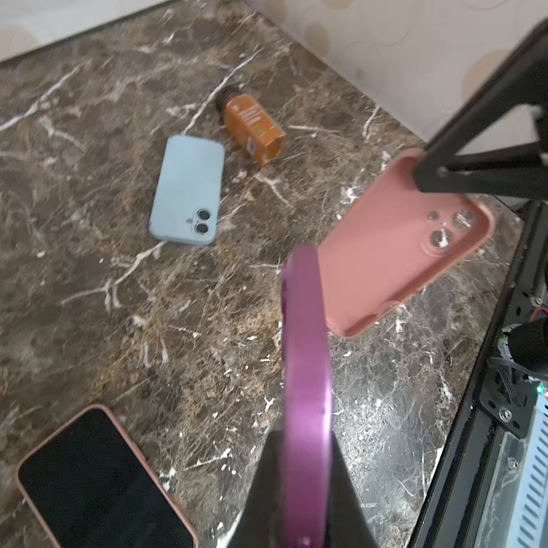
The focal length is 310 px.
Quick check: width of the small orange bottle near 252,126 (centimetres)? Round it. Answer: 5 centimetres
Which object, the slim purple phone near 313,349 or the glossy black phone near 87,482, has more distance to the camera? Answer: That's the glossy black phone.
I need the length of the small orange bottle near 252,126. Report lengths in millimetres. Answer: Roughly 115 millimetres.
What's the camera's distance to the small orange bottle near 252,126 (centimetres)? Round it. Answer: 41 centimetres or so.
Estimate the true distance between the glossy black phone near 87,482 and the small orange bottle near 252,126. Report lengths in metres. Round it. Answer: Best guess: 0.39 metres.
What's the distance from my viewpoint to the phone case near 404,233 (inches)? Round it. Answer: 8 inches.
